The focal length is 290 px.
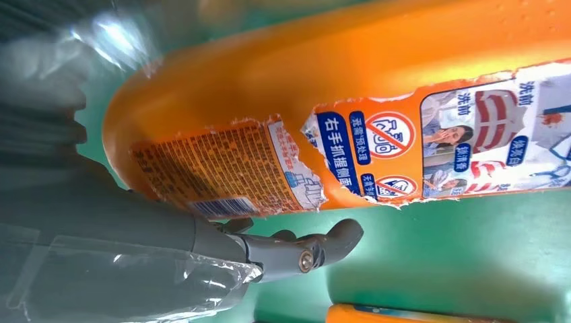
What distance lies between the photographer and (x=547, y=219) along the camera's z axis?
197 millimetres

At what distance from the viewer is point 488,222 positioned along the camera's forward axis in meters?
0.215

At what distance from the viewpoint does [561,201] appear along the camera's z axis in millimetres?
183

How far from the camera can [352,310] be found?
402mm
